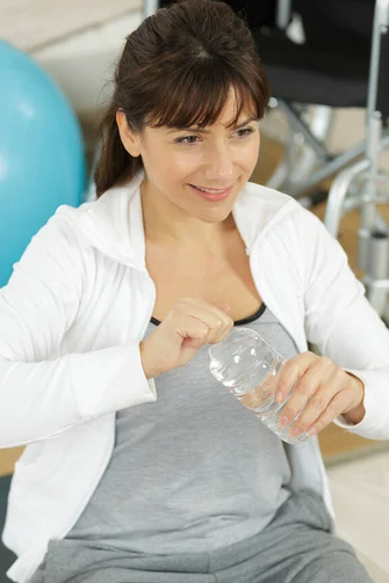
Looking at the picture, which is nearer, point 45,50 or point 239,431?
point 239,431

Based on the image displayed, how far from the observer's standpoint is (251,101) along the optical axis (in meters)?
1.29

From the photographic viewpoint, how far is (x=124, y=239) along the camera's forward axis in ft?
4.64

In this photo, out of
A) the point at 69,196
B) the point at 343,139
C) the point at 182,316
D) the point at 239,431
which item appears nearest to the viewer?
the point at 182,316

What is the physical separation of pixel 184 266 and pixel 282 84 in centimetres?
144

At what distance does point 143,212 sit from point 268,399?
0.32 metres

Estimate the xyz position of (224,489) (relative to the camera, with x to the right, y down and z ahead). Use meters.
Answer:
(0.04, 0.26, 1.41)

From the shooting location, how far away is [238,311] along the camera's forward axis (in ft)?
4.76

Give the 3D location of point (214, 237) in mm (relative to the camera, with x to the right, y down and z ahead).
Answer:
(28, -76, 1511)

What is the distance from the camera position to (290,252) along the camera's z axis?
149cm

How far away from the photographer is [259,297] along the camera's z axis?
1468mm

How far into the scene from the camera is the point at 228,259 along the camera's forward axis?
4.93 feet

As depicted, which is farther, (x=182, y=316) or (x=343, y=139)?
(x=343, y=139)

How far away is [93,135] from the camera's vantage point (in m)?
3.42

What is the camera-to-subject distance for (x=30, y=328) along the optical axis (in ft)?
4.38

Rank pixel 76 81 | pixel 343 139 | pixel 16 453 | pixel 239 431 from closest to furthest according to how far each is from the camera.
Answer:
pixel 239 431
pixel 16 453
pixel 76 81
pixel 343 139

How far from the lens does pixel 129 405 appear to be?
128 centimetres

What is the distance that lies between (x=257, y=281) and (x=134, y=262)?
0.56ft

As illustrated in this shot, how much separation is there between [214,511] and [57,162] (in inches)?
61.0

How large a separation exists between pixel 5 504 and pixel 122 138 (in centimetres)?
91

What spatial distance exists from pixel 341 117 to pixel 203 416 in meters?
3.14

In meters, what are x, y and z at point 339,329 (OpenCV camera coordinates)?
(0.20, 0.05, 1.49)

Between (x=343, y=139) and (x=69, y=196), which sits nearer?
(x=69, y=196)
